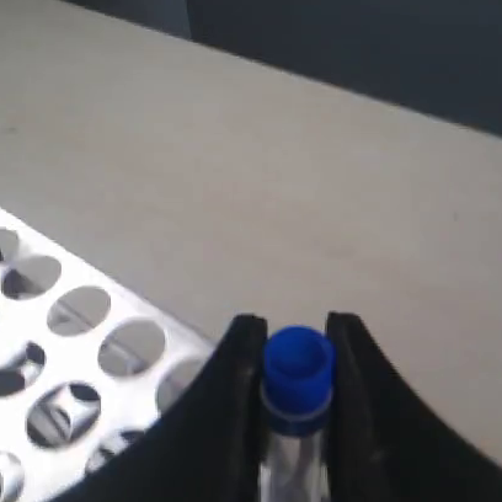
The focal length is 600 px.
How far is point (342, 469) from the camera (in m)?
0.093
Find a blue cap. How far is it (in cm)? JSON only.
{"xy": [297, 356], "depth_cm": 9.8}
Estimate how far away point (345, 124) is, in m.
0.470
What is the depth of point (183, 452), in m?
0.071
